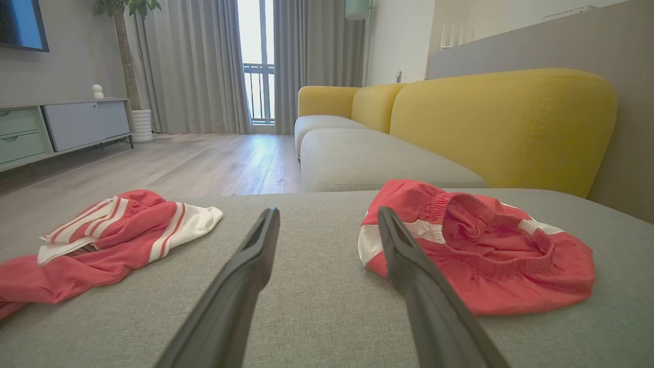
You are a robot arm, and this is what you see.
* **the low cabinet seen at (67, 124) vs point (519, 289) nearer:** point (519, 289)
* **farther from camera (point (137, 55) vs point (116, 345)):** point (137, 55)
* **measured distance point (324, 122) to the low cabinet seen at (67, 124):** 1.9 m
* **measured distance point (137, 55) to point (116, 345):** 4.2 m
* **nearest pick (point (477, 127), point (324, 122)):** point (477, 127)
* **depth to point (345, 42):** 3.5 m
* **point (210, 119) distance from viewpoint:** 3.6 m
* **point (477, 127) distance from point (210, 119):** 3.6 m
